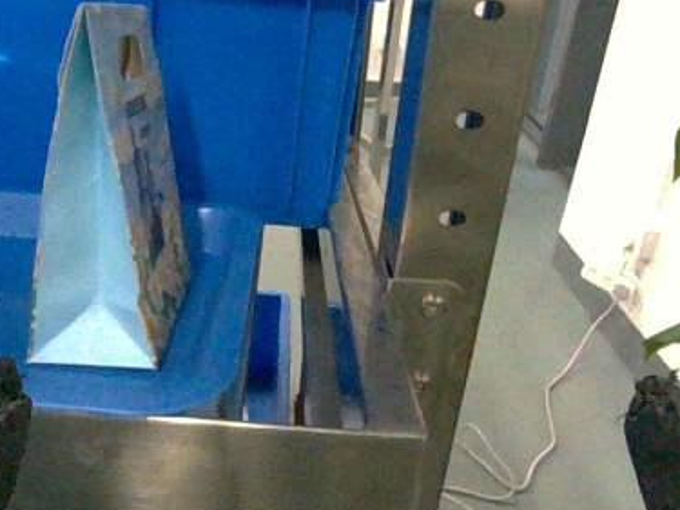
1. what depth is the steel upright post near (485, 131) at
(in cm)
35.6
2. how far apart pixel (0, 509) and the steel upright post near (485, 131)
(in cm)
30.1
3. How far into the scene is pixel (477, 20), counting from the camera? (in cm)
33.1
4. How far from the camera would you say pixel (655, 420) is? (in cm)
10.1
